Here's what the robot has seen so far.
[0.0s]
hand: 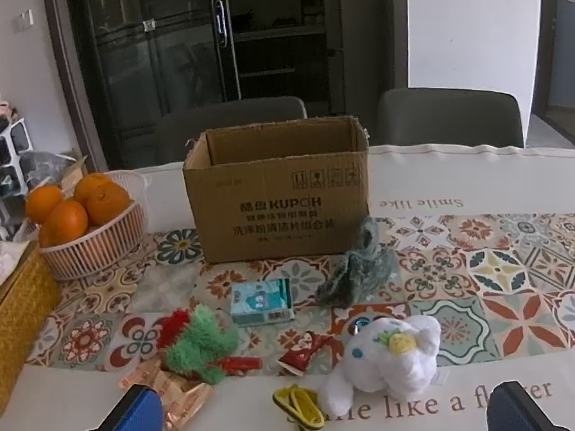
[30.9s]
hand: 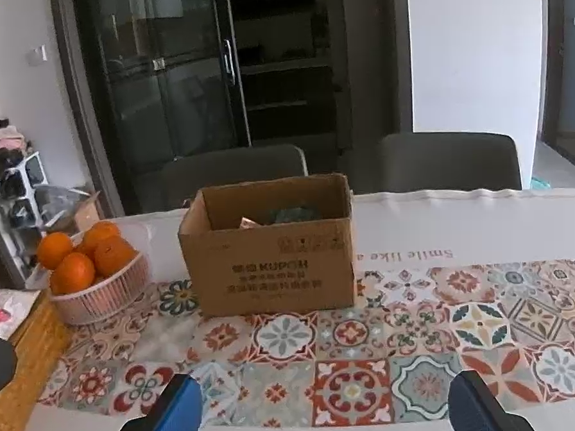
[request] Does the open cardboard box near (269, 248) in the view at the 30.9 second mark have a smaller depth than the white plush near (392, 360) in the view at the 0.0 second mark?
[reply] no
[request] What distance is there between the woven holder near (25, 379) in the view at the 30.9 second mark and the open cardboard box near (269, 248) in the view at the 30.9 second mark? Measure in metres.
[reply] 0.413
